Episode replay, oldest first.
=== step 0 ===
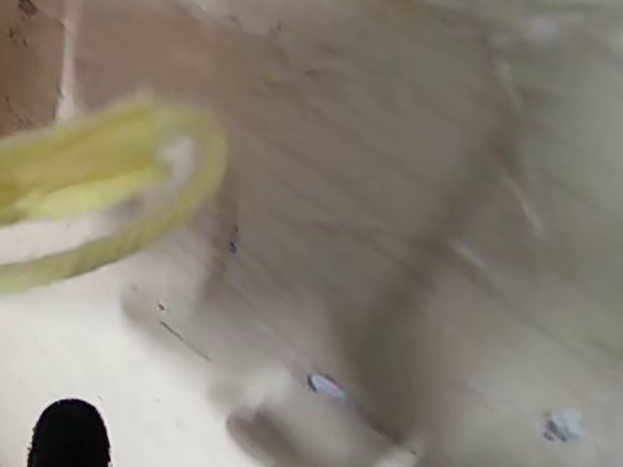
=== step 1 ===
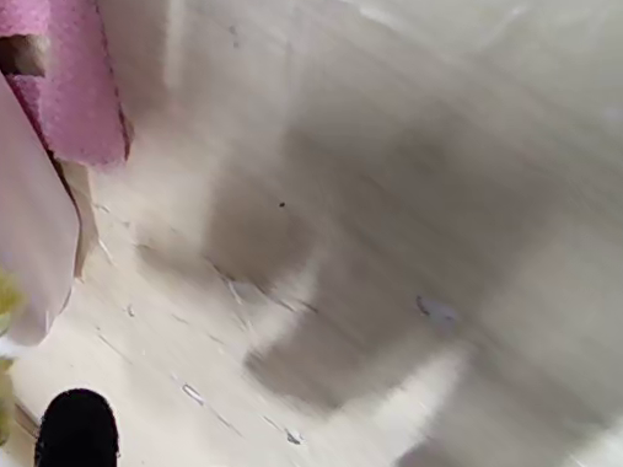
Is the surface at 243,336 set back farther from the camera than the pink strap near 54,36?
yes
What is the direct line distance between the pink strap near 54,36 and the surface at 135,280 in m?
Looks like 0.085 m.
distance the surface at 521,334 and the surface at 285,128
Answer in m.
About 0.050 m.
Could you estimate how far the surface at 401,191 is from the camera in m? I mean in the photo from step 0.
Estimated at 0.116 m.
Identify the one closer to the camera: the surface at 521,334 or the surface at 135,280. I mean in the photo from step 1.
Going with the surface at 521,334.
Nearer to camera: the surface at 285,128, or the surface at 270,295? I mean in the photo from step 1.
That would be the surface at 285,128.
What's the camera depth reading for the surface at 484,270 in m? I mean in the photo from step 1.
About 0.116 m from the camera.
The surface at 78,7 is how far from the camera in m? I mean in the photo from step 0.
It's 0.145 m away.
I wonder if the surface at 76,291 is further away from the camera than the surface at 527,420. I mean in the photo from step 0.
yes
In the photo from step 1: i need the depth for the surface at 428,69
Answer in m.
It's roughly 0.099 m from the lens.
